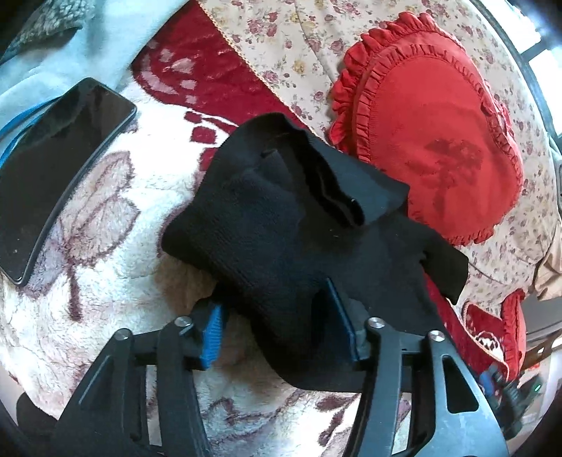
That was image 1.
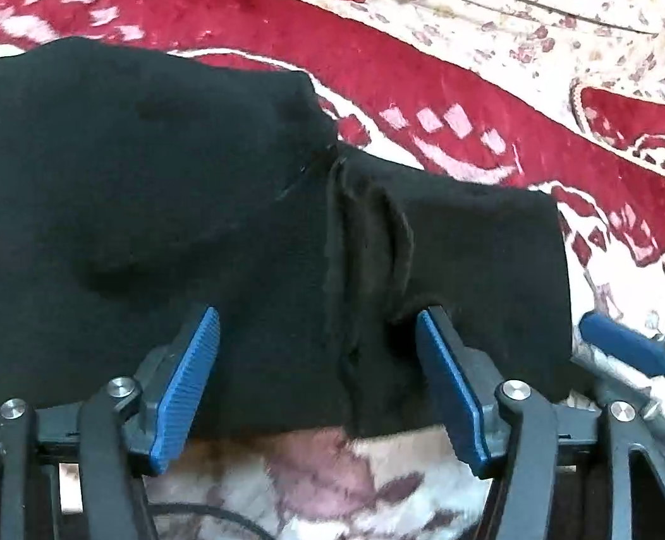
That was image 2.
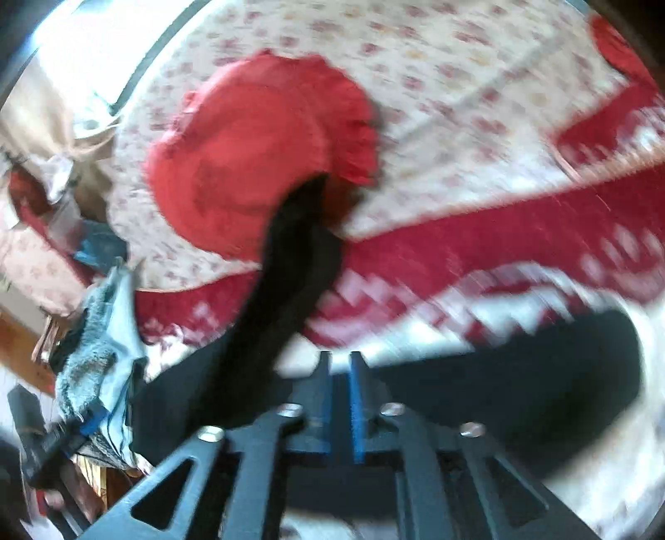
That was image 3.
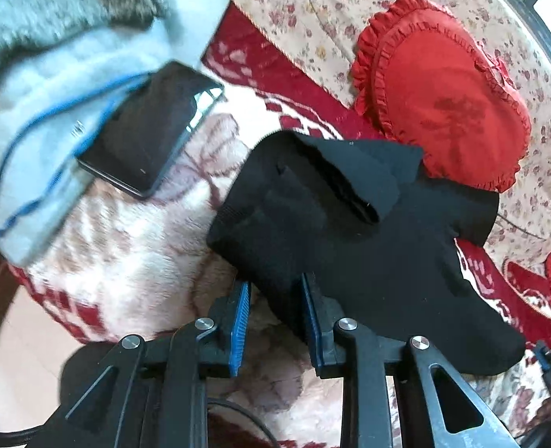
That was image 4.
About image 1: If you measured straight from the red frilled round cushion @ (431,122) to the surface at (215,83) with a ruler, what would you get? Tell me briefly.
Close to 274 millimetres.
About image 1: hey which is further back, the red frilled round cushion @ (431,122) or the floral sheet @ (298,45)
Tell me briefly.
The floral sheet is the more distant one.
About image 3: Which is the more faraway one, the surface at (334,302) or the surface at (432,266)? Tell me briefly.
The surface at (334,302) is further.
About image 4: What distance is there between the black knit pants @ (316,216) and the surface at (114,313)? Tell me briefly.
About 160 millimetres apart.
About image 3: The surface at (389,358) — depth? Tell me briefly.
The camera is 176 millimetres from the surface at (389,358).
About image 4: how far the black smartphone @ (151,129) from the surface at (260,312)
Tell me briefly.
Around 173 millimetres, point to point.
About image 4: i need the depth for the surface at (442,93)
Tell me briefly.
Its depth is about 287 millimetres.
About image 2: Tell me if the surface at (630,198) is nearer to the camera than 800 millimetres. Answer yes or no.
yes
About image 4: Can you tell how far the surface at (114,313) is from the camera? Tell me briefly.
I'd estimate 135 millimetres.
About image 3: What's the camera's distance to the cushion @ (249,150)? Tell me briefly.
287 millimetres.
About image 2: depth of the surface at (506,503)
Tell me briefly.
Its depth is about 52 millimetres.
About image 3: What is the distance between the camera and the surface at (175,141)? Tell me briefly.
It's roughly 280 millimetres from the lens.
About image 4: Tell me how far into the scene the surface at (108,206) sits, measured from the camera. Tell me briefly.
Its depth is about 151 millimetres.
